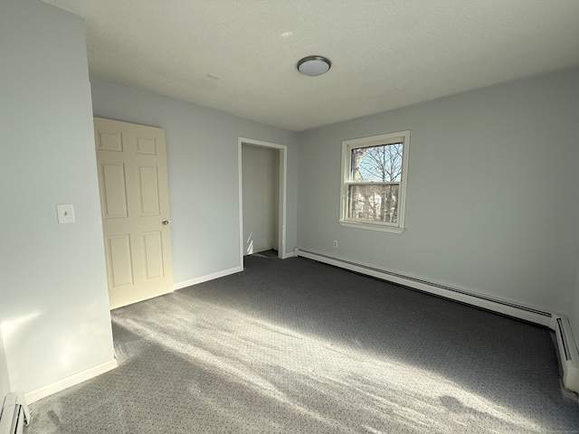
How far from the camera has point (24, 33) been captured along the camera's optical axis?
134 centimetres

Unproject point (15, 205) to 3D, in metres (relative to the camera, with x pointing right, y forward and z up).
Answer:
(-1.55, 1.36, 0.06)

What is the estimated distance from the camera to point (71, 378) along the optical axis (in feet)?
5.27

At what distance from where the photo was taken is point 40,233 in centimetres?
144

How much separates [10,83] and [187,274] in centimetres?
243

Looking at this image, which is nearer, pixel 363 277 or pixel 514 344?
pixel 514 344

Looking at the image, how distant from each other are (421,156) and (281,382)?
290 centimetres

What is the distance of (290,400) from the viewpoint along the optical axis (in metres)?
1.50

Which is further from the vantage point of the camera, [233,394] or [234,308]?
[234,308]

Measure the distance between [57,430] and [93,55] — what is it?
8.46 ft

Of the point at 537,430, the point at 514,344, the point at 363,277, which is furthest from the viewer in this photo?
the point at 363,277

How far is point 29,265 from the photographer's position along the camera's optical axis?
55.9 inches

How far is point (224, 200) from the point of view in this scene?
351 cm

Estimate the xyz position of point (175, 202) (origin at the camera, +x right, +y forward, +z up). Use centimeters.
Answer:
(-143, 300, 19)

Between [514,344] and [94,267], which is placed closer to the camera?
[94,267]

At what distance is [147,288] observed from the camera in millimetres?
2830

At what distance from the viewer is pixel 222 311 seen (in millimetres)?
2588

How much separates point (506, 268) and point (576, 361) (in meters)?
1.05

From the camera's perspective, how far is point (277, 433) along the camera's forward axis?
4.23ft

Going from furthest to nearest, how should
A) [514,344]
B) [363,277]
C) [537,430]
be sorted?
[363,277]
[514,344]
[537,430]

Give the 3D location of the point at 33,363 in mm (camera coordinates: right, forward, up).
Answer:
(-1576, 1479, -906)

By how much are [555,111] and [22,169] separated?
4.09 metres

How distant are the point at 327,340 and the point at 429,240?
1872 millimetres
